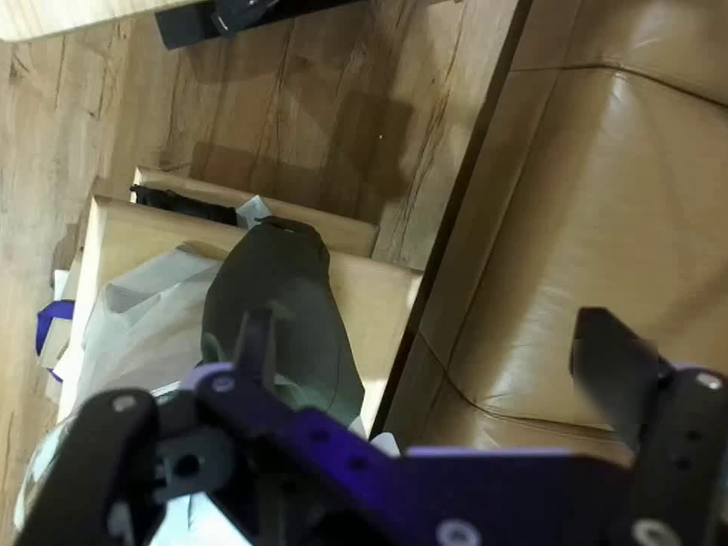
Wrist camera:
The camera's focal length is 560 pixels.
**Camera distance of pixel (211,164)?**
It's 47.6 in away.

**Would pixel (399,439) be farther from the viewpoint than pixel (164,181)?**
Yes

**Measure how far pixel (164,181) and pixel (663,353) are from each other.**
Straight line: 38.1 in.

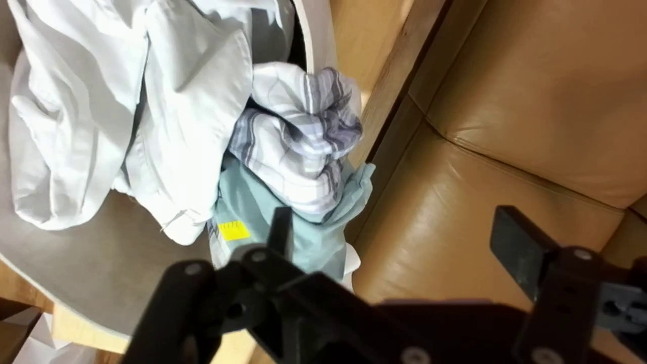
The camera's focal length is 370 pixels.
**Camera distance of pixel (405,215)?**
It's 31.6 in away.

**Would pixel (619,143) be farther from the viewpoint than pixel (135,130)?**
Yes

**Measure how far pixel (496,271) and pixel (243,198) are from each other.**
Straight line: 27.8 in.

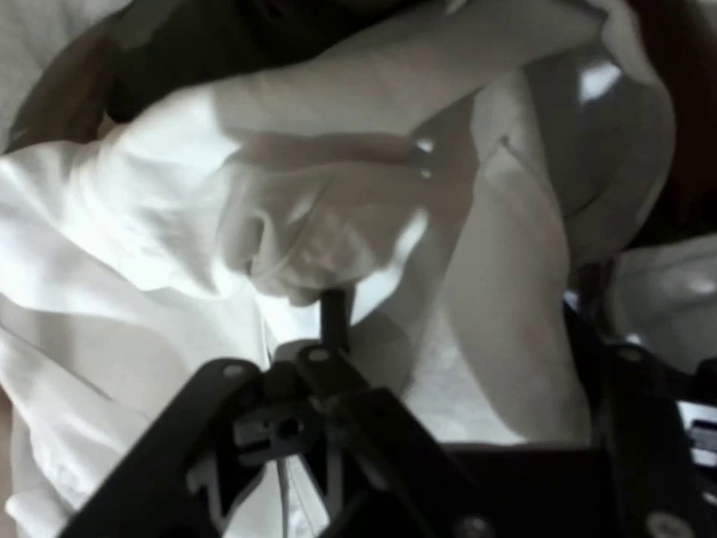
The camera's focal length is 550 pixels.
**Camera distance of pixel (212,93)?**
It's 6.2 in away.

**Would pixel (627,478) be farther from the viewpoint than pixel (412,351)?**
No

**Measure how far pixel (532,235) and pixel (243,137) are from each other.**
Straight line: 3.4 in.

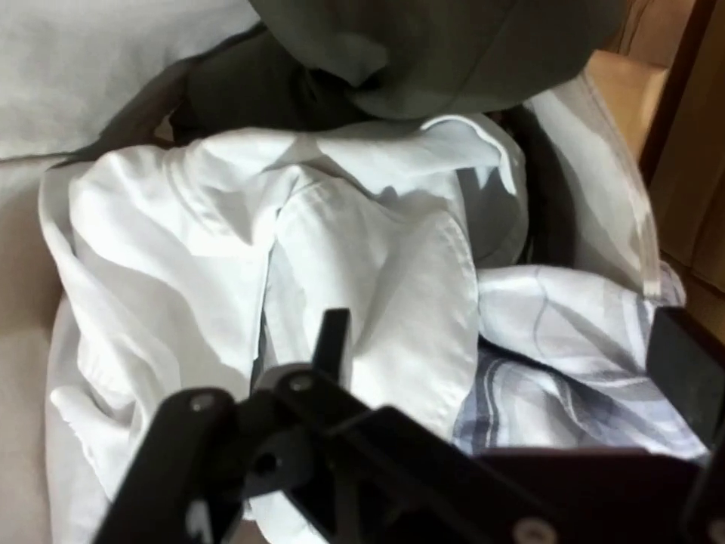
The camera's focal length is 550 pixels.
**Camera distance of pixel (29,83)?**
It's 9.4 in away.

**Would pixel (669,355) be farther from the viewpoint than pixel (168,471)?**
Yes

**Measure how far pixel (313,171) and pixel (562,99) are from each other.**
Straight line: 4.7 in.

